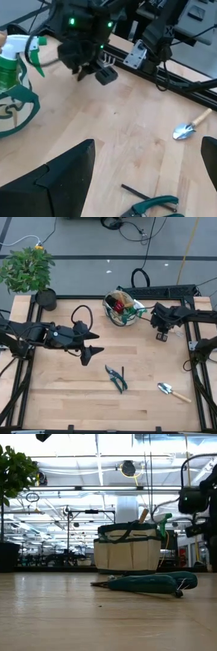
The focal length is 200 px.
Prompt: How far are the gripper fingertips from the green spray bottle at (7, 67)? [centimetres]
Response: about 30.7 cm

